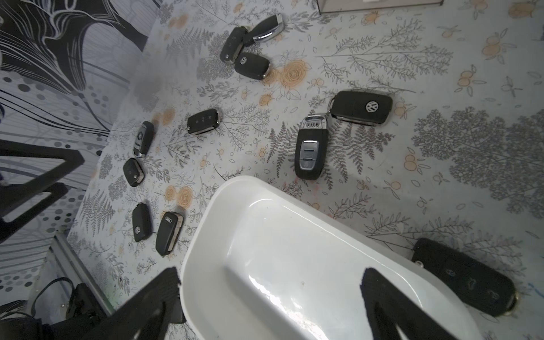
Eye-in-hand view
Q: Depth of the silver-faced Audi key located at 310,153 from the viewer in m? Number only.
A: 0.238
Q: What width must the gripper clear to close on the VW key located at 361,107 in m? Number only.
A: 0.036
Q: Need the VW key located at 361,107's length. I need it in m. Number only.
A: 0.066
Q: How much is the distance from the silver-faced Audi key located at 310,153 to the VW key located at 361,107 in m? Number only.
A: 0.076
